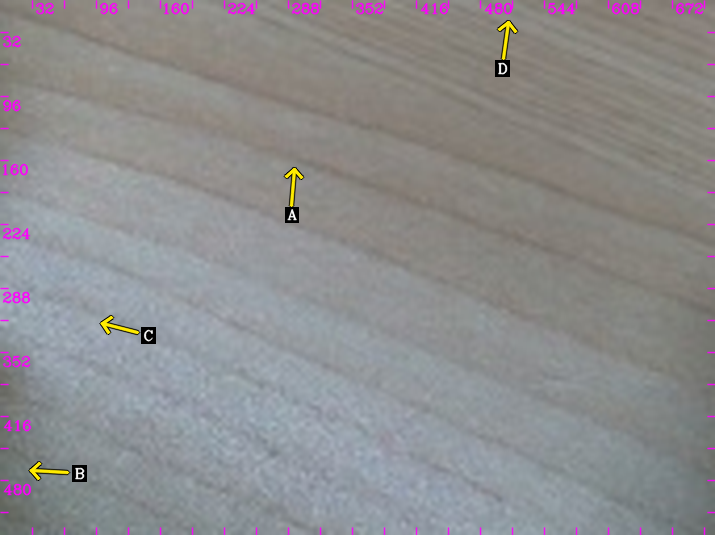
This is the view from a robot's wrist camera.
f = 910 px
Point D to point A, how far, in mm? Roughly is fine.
Approx. 36 mm.
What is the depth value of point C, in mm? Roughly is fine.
Approx. 99 mm.
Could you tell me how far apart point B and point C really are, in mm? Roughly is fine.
Approx. 17 mm.
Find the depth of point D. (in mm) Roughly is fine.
Approx. 119 mm.
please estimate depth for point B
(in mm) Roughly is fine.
Approx. 93 mm.
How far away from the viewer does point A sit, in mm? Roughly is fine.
Approx. 109 mm.
